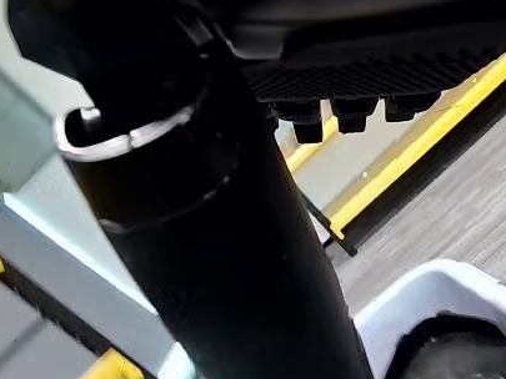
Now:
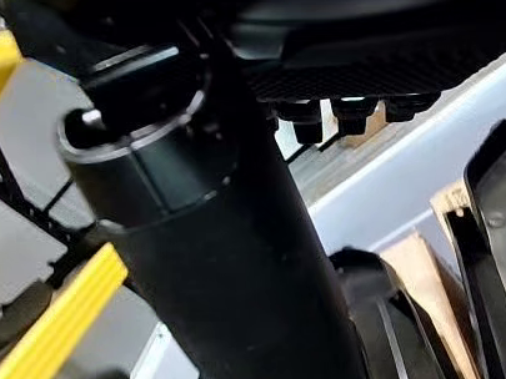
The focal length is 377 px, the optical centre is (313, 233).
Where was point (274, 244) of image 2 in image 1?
on the gripper
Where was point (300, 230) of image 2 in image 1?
on the gripper
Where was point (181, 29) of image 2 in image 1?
on the gripper
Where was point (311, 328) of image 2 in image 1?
on the gripper
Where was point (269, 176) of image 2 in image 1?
on the gripper
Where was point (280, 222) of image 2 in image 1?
on the gripper
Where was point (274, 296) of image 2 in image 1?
on the gripper
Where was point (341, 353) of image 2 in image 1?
on the gripper
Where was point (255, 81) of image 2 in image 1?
on the gripper
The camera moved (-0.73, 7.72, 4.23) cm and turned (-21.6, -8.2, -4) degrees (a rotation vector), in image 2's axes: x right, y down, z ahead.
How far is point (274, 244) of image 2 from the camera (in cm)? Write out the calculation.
Match in image 1: it moves with the camera, so can't triangulate
Depth ≈ 6.3 cm
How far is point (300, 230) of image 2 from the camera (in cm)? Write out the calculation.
Match in image 1: it moves with the camera, so can't triangulate
Depth ≈ 6.8 cm
